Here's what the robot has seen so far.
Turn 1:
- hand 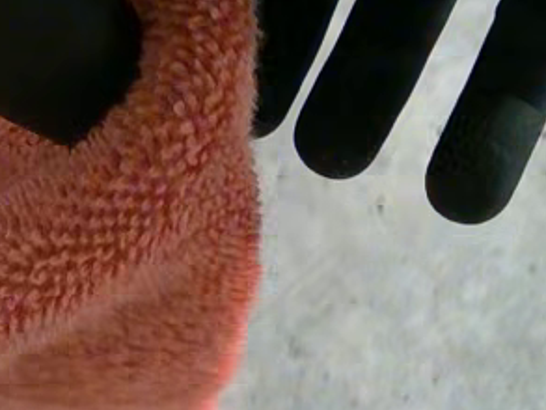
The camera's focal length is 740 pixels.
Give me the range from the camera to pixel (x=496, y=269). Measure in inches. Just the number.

27.4

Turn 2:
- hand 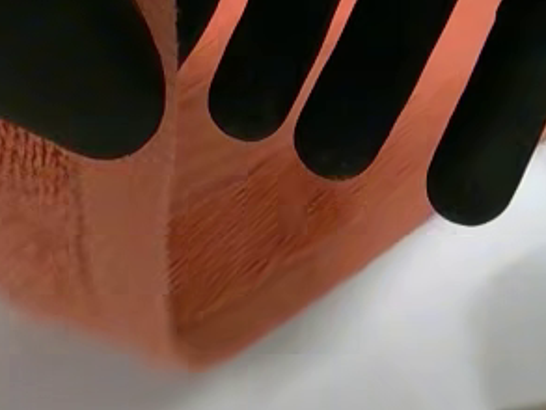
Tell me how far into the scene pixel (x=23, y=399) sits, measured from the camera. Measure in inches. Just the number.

7.2

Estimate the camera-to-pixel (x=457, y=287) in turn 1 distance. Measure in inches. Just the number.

26.4

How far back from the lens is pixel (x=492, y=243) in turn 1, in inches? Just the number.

27.9

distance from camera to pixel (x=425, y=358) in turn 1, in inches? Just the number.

24.6

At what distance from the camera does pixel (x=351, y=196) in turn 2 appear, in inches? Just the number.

9.9

